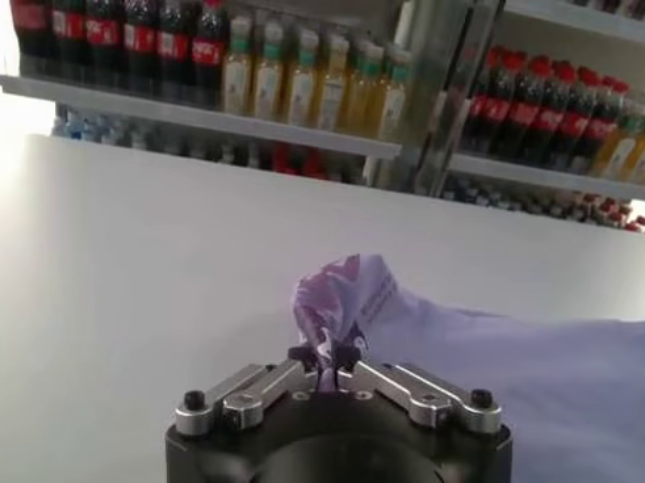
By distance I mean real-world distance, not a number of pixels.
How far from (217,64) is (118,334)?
2.727ft

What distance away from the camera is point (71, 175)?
0.390 meters

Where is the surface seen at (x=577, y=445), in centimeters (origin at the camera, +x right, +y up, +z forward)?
(13.9, -11.1, 24.1)

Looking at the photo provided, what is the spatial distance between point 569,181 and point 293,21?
32.12 inches

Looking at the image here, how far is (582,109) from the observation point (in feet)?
3.582

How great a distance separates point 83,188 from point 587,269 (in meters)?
0.502

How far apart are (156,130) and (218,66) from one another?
341 mm

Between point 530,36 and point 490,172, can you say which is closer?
point 490,172

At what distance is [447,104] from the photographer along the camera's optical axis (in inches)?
36.90

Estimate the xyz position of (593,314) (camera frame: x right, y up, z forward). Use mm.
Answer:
(232, -63, 384)

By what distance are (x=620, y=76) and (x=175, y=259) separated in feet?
5.345

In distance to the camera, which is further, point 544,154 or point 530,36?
point 530,36

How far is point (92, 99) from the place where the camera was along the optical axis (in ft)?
2.987

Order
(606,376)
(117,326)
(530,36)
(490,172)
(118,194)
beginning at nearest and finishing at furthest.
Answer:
(117,326) → (606,376) → (118,194) → (490,172) → (530,36)

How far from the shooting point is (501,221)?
1.743 ft

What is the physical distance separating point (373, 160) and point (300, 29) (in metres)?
0.430

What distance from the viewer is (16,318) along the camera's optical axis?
0.231m

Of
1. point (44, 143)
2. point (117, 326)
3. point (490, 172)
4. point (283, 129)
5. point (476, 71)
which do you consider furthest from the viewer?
point (490, 172)

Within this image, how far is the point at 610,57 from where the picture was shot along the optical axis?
4.581 ft

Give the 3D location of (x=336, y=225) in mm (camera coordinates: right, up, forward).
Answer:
(13, 16, 424)

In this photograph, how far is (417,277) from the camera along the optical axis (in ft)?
1.215

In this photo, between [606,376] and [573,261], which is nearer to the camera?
[606,376]

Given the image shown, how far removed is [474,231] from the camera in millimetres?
485
